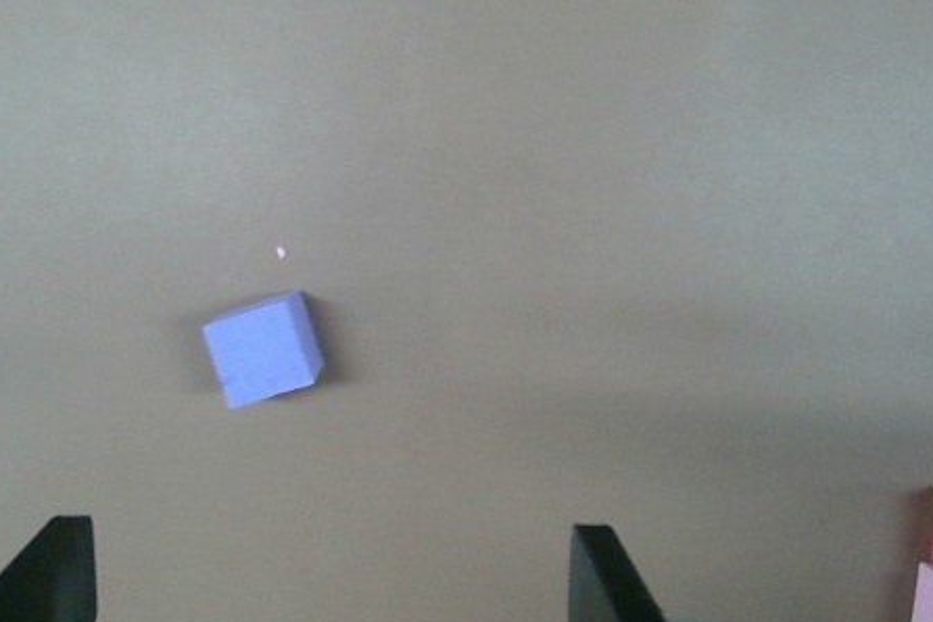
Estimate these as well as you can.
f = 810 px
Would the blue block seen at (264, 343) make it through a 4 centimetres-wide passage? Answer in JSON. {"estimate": false}
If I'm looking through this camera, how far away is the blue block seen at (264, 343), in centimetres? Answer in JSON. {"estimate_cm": 54.1}
